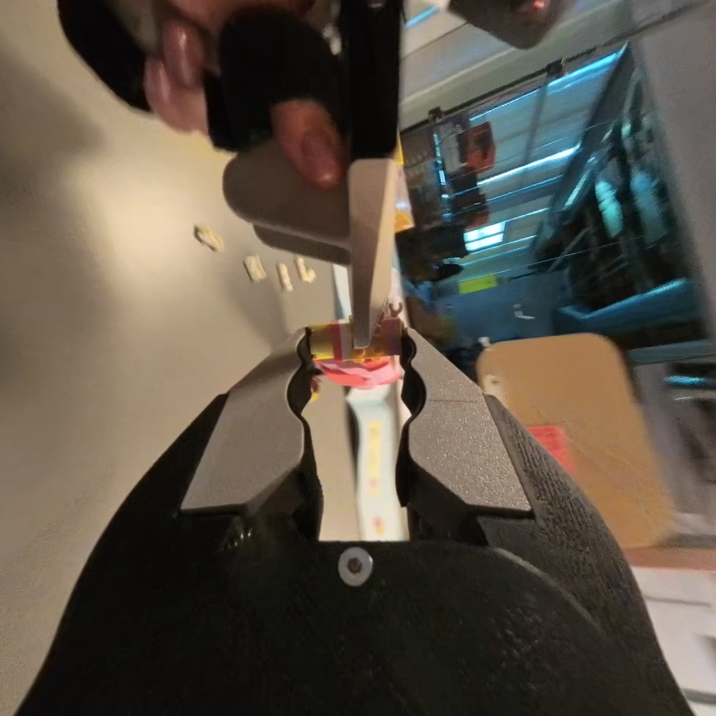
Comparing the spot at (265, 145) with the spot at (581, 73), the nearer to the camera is the spot at (265, 145).
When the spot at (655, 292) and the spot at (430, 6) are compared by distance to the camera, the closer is the spot at (430, 6).
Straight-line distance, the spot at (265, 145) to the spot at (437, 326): 3.5 meters.
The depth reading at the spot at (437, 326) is 3.4 meters.
